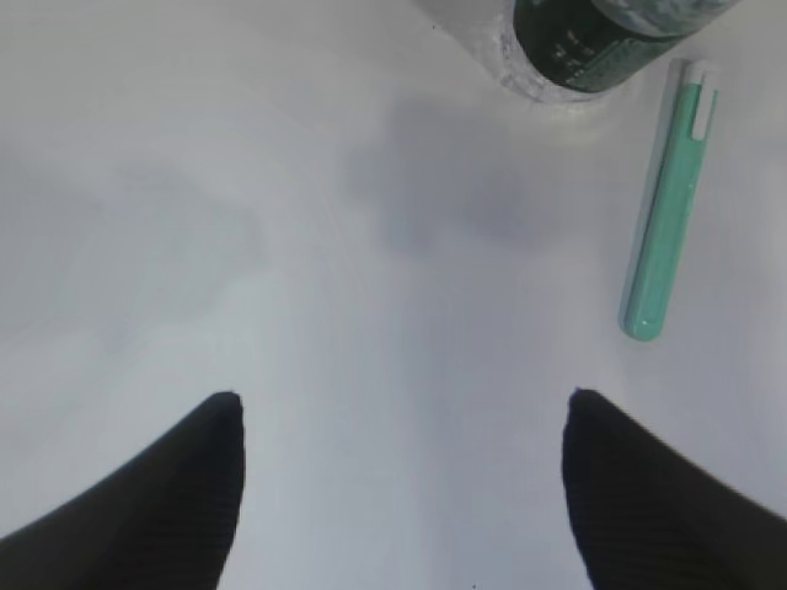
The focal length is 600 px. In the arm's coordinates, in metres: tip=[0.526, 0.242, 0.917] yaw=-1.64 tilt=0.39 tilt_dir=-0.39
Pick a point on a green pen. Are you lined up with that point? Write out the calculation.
Green pen: pixel (668, 203)
Spot straight below the gripper: (358, 356)
Error right in the picture ≈ 0.136 m
Error up in the picture ≈ 0.070 m
Picture right, in the arm's axes = (cos(yaw), sin(yaw)) = (cos(-1.64), sin(-1.64)) = (-0.069, -0.998)
Picture up, in the arm's axes = (-sin(yaw), cos(yaw)) = (0.998, -0.069)
Move = error right * picture right + error up * picture up = 0.136 * (-0.069, -0.998) + 0.070 * (0.998, -0.069) = (0.060, -0.141) m
Goal = tip + move = (0.526, 0.242) + (0.060, -0.141) = (0.586, 0.101) m
Length of the move = sqrt(0.060^2 + (-0.141)^2) = 0.153 m
Lined up (within 0.02 m)? 0.153 >= 0.02, so no
